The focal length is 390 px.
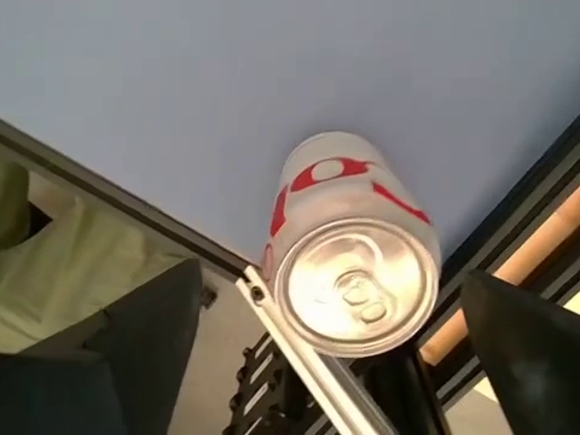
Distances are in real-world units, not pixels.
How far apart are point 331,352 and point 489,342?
0.209 ft

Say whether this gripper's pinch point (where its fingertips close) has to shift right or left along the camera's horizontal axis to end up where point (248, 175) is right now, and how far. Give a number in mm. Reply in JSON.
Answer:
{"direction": "left", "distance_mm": 38}

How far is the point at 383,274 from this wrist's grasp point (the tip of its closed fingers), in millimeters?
28

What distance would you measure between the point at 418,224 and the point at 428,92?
11.2cm

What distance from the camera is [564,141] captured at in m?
0.21

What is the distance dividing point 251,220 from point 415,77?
0.13 m

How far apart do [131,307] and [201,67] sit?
0.17m

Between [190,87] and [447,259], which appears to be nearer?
[190,87]

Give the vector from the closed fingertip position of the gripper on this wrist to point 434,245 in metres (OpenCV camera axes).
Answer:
(0.036, -0.009, 0.025)

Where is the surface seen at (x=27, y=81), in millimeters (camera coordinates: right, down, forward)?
(-149, -77, 225)

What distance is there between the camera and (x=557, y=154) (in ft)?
0.69

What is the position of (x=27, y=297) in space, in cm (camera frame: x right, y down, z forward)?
(-33.0, 10.1, 49.5)

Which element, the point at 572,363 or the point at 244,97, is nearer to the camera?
the point at 572,363

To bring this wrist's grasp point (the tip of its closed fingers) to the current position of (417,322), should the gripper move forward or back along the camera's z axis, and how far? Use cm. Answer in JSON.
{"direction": "forward", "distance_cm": 2.6}

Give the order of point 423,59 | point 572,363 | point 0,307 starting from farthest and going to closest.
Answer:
point 0,307 > point 423,59 > point 572,363

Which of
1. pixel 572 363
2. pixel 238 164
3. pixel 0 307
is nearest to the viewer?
pixel 572 363

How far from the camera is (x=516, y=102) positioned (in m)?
0.21

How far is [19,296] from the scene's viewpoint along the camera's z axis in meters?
0.49

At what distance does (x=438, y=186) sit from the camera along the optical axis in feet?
0.76

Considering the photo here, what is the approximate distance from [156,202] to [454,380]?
0.752 ft

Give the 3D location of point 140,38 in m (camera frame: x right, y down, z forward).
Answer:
(-0.080, -0.096, 0.211)

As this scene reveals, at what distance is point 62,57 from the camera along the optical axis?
218 millimetres

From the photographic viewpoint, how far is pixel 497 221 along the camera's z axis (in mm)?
228

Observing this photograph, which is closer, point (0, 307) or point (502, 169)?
point (502, 169)

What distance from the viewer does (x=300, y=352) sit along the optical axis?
23.7 centimetres

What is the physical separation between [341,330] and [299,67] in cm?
14.2

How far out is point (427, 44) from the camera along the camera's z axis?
0.662 feet
